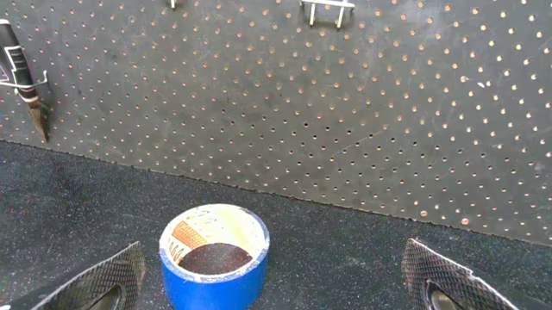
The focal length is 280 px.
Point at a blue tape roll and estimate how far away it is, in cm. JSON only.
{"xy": [228, 291], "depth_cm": 20.9}
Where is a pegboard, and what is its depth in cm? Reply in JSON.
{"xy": [378, 115], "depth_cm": 32.0}
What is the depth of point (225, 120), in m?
0.353
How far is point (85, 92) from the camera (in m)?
0.370
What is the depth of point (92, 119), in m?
0.385
